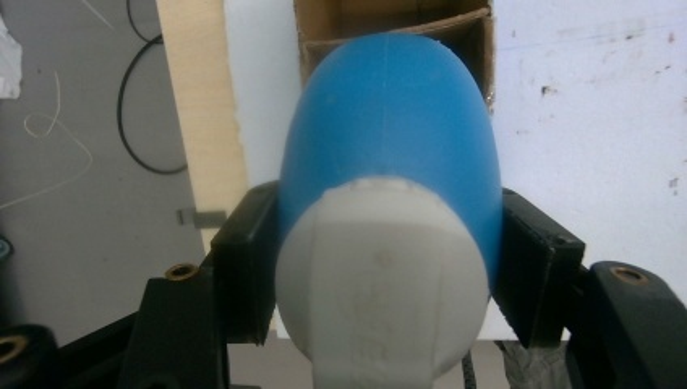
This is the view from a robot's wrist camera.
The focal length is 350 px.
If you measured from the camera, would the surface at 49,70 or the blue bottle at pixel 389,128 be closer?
Closer: the blue bottle at pixel 389,128
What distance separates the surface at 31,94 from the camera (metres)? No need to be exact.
It's 1.12 m away.
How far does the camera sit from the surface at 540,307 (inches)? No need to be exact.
Depth: 3 in.
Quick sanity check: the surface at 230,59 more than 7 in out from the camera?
Yep.
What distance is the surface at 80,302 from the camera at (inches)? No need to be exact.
That's 51 in.
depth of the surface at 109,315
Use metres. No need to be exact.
Roughly 1.27 m.
